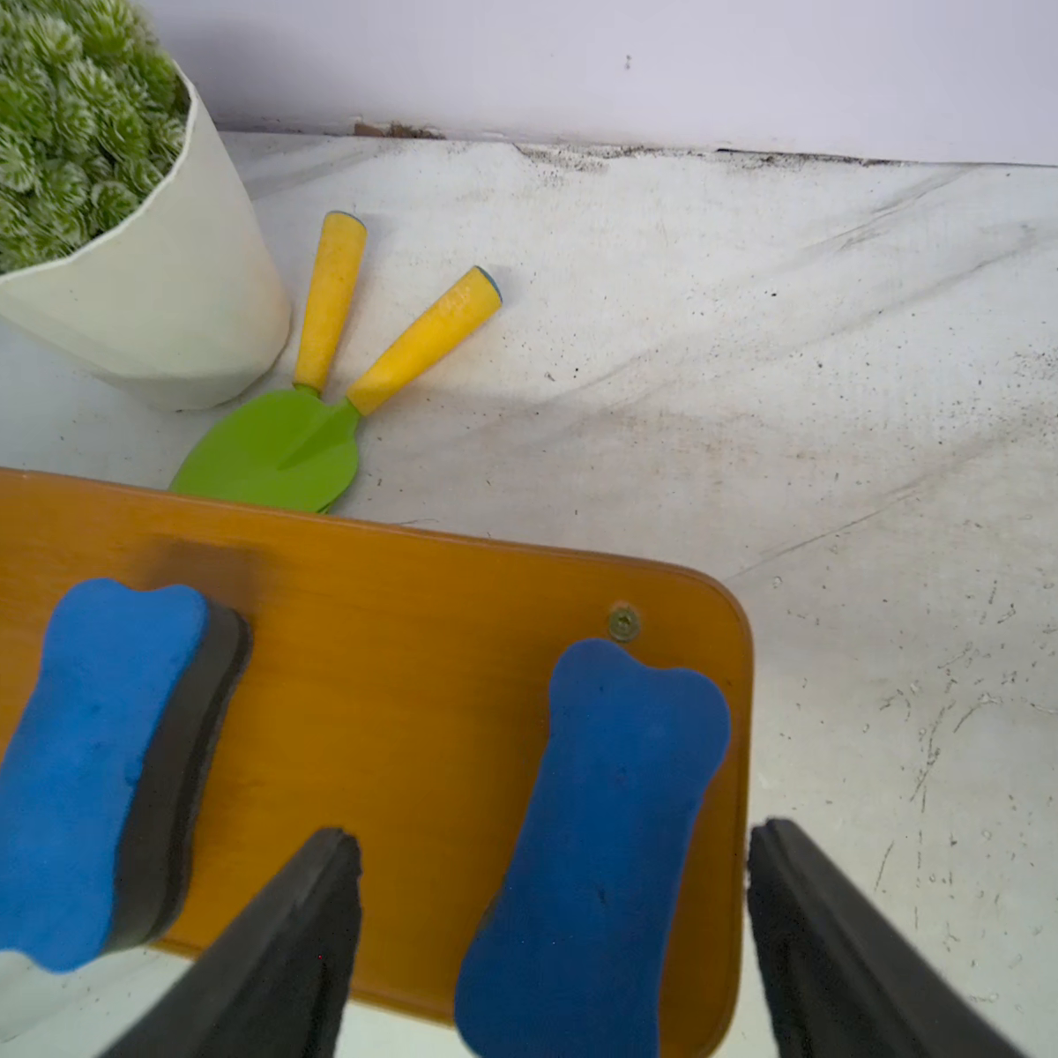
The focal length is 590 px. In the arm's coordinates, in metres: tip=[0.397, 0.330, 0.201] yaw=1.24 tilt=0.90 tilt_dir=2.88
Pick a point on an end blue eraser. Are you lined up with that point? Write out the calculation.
End blue eraser: pixel (614, 779)
Where the gripper would land if lowered vertically: (560, 850)
Offset right in the image ~ 0.010 m
Offset up in the image ~ 0.012 m
Image right, in the arm's axes = (cos(yaw), sin(yaw)) = (cos(1.24), sin(1.24)) = (0.325, 0.946)
Image up, in the arm's axes = (-sin(yaw), cos(yaw)) = (-0.946, 0.325)
Move = offset right * image right + offset up * image up = 0.010 * (0.325, 0.946) + 0.012 * (-0.946, 0.325) = (-0.008, 0.013) m
New position = tip + move = (0.397, 0.330) + (-0.008, 0.013) = (0.389, 0.343) m
Distance to move = sqrt((-0.008)**2 + 0.013**2) = 0.015 m
Lined up (within 0.02 m)? 0.015 < 0.02, so yes
